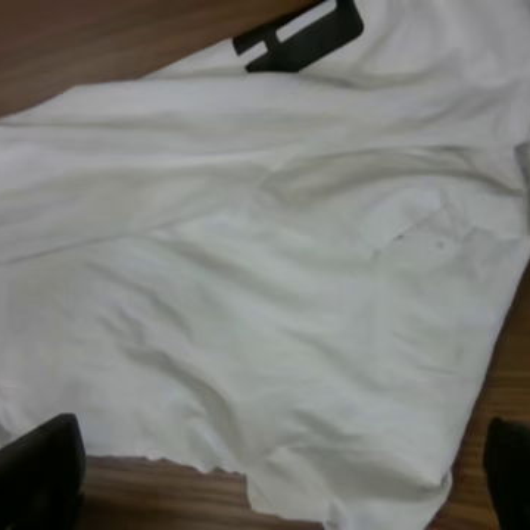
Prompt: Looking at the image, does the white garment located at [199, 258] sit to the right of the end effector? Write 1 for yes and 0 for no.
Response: 0

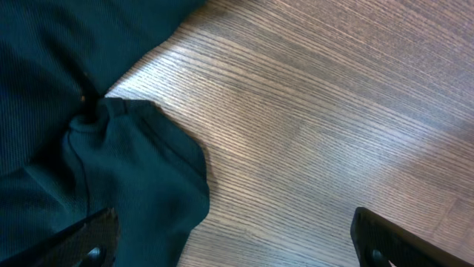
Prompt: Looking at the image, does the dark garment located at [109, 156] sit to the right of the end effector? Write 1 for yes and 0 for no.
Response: 0

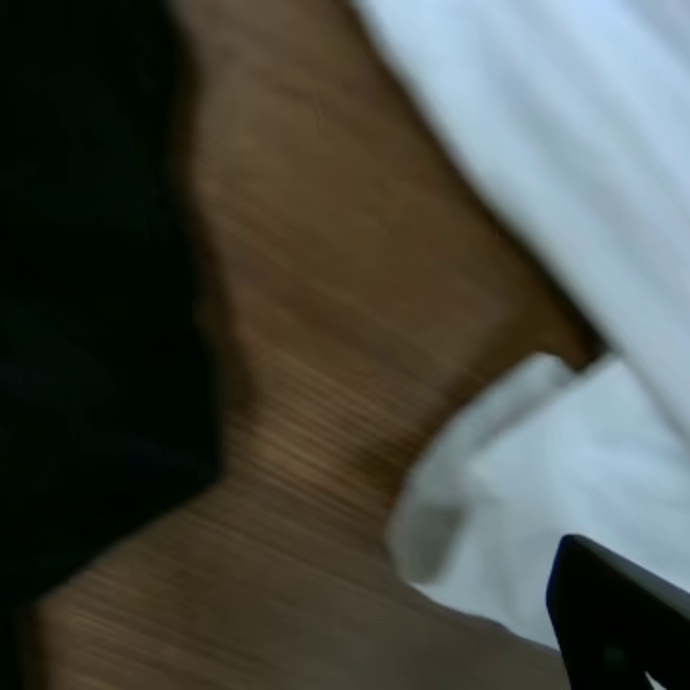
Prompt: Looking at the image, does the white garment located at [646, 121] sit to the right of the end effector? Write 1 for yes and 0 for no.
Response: 1

